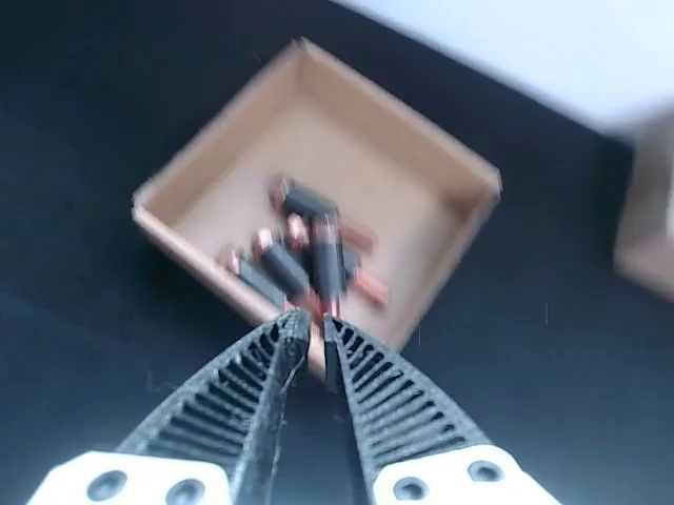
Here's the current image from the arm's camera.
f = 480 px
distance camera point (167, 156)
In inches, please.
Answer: 12.5 in
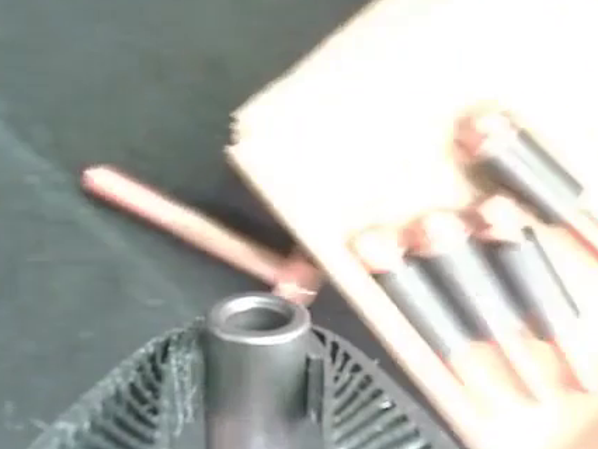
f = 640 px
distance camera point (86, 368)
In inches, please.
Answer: 7.7 in
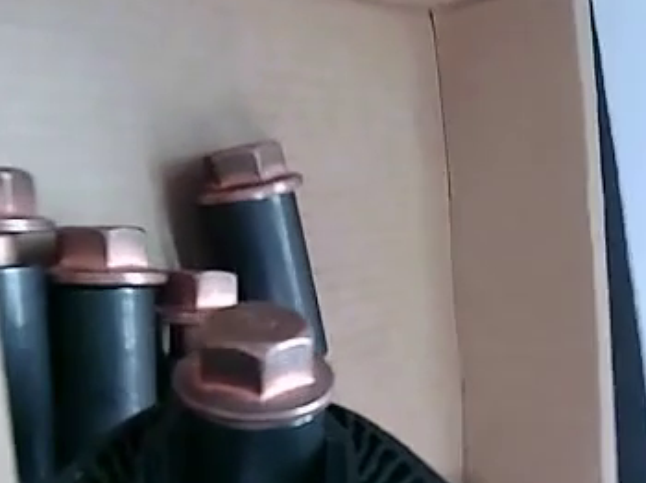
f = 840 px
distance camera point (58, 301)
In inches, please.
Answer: 6.0 in
